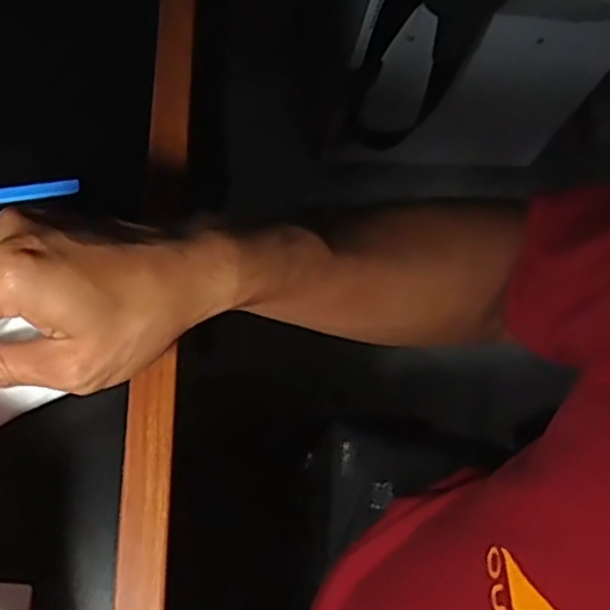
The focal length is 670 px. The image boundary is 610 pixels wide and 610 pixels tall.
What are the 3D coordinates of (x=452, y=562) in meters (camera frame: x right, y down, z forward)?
(0.063, 0.119, 0.333)

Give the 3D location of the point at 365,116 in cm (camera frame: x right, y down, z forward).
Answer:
(8.2, -30.7, 114.1)

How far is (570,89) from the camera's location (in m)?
1.166

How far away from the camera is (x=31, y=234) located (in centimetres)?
25.6

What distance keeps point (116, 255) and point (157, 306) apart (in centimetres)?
2.8

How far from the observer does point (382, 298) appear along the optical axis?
0.376m

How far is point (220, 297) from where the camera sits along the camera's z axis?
29.6cm

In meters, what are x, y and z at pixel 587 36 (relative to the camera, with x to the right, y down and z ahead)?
(0.374, -0.376, 1.053)

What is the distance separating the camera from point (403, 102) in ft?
3.660

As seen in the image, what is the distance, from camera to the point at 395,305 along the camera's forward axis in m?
0.384

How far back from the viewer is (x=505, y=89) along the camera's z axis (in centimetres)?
116.7

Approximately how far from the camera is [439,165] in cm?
135.7

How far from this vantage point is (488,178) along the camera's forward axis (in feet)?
4.541

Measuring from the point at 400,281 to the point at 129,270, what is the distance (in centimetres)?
15.8
